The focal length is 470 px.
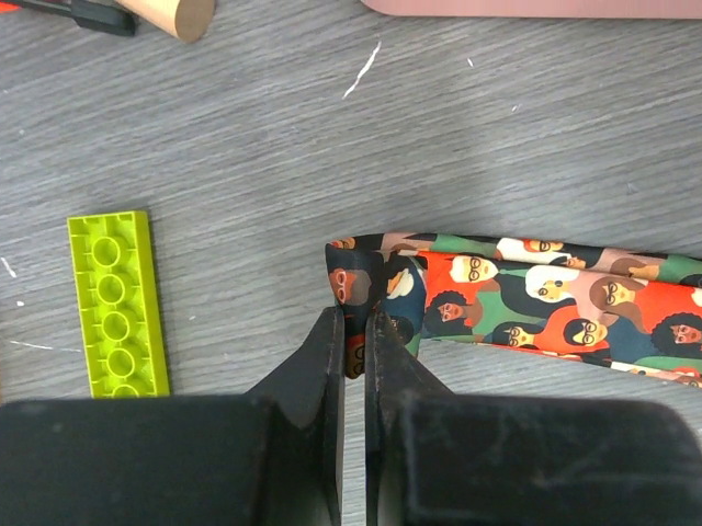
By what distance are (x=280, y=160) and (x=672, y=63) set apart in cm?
15.4

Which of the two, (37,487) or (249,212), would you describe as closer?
(37,487)

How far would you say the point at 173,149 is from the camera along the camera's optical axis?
0.674 ft

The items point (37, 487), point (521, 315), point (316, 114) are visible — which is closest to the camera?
point (37, 487)

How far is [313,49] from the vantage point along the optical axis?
0.192m

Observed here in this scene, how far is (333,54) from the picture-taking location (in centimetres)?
19.1

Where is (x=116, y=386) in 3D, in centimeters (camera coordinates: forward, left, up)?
(20.9, 10.3, -5.4)

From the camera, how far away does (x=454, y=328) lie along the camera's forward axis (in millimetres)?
176

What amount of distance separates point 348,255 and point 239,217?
0.083m

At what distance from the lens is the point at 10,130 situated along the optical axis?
0.217 m

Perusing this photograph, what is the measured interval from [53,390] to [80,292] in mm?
60

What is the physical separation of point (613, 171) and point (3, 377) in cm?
28.8

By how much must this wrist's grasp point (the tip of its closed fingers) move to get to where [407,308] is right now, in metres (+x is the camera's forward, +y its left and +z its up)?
(0.008, -0.019, 0.003)

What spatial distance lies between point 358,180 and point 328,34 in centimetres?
6.0

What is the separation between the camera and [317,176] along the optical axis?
19.6cm

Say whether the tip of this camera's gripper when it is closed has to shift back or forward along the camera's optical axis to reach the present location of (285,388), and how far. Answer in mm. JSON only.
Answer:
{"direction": "back", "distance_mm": 63}

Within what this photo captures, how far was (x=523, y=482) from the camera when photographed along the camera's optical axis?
0.030 meters

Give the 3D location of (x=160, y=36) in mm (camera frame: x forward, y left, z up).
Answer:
(202, 81, 96)

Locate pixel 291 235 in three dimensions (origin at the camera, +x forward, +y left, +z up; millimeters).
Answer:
(201, 25, 12)

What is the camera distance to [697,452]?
3.1 cm

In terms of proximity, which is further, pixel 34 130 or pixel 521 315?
pixel 34 130

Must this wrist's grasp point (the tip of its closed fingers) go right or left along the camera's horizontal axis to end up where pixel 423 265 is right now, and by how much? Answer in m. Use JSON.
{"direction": "right", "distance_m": 0.026}

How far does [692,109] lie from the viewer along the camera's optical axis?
171 millimetres

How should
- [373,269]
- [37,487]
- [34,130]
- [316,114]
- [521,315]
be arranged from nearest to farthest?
[37,487], [373,269], [521,315], [316,114], [34,130]

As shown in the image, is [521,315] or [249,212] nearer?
[521,315]

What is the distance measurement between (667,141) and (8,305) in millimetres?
294

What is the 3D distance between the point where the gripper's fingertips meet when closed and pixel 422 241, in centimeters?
4.7
